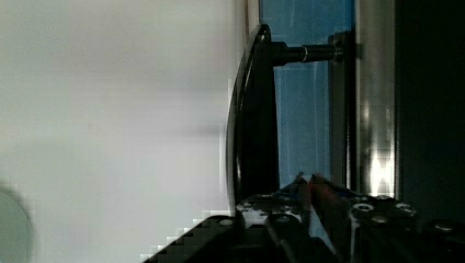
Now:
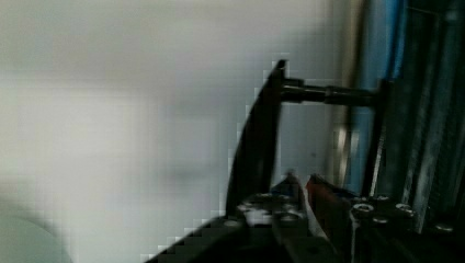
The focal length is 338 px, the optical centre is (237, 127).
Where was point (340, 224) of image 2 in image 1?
on the gripper
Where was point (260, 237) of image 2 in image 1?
on the gripper
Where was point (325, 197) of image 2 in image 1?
on the gripper
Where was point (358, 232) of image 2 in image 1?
on the gripper
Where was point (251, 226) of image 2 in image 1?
on the gripper
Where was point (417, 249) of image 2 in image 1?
on the gripper
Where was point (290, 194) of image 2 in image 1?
on the gripper
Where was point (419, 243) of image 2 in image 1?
on the gripper
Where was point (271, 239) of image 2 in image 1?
on the gripper
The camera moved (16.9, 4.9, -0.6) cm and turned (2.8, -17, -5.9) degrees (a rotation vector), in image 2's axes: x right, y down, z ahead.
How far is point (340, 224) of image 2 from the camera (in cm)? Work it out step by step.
Same point in image 1: it moves with the camera, so can't triangulate
Estimated depth ≈ 13.2 cm
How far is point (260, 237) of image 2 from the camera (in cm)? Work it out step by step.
Same point in image 1: it moves with the camera, so can't triangulate
Estimated depth ≈ 10.9 cm
